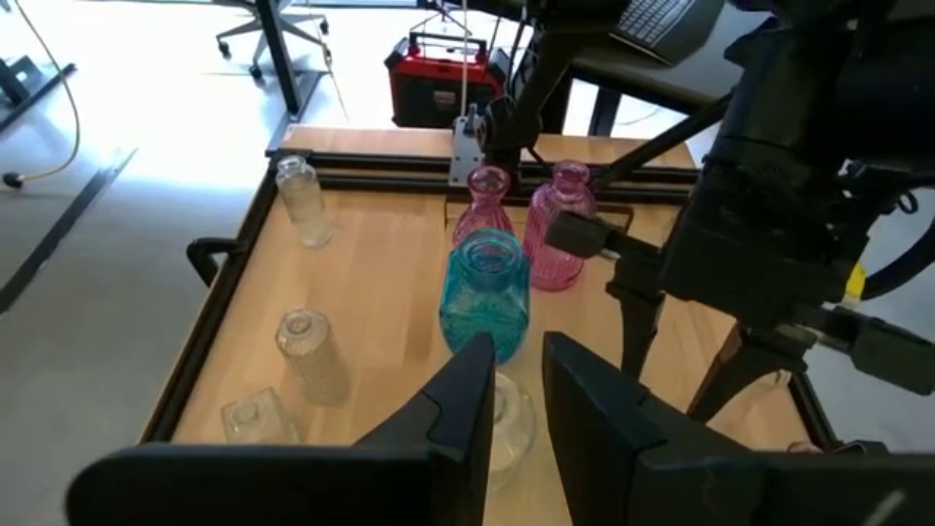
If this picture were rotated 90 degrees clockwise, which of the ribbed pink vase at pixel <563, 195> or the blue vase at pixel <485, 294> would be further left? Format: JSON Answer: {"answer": "the blue vase"}
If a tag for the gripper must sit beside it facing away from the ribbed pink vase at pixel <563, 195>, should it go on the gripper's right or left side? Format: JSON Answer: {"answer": "left"}
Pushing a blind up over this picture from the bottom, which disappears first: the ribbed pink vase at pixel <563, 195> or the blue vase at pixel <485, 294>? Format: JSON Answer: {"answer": "the blue vase"}
